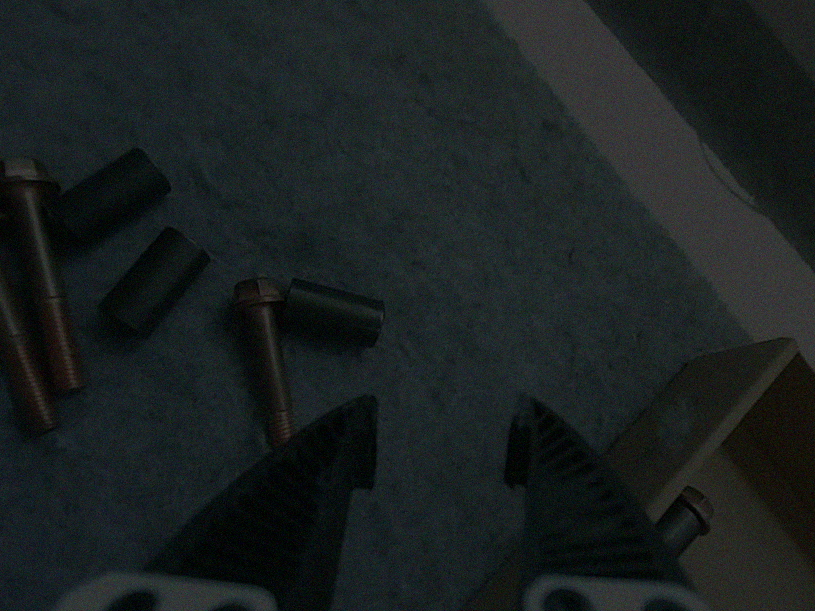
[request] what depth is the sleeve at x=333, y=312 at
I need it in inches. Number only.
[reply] 7.9
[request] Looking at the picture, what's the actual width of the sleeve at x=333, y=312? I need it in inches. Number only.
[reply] 0.7
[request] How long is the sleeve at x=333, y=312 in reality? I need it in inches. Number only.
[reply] 1.3
